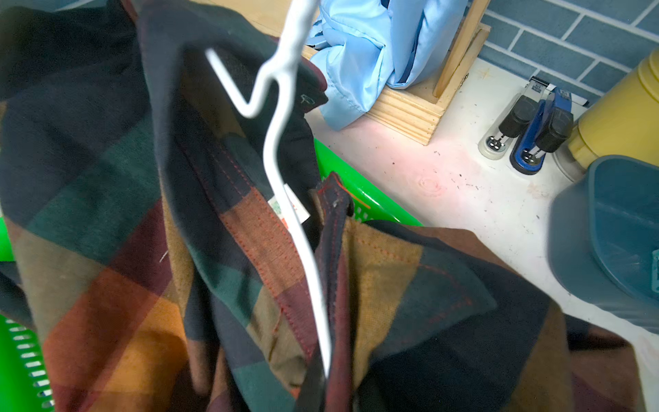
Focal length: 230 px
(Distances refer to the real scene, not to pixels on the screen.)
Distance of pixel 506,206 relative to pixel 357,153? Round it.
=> approximately 21 centimetres
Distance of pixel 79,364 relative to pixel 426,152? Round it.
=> approximately 37 centimetres
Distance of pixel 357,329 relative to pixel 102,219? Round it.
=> approximately 12 centimetres
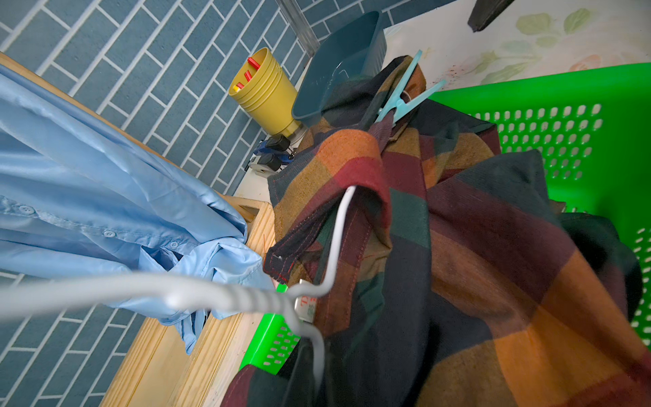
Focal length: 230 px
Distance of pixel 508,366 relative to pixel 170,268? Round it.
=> approximately 45 centimetres
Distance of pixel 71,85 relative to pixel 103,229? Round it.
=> approximately 28 centimetres
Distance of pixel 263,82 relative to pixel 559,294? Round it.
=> approximately 48 centimetres
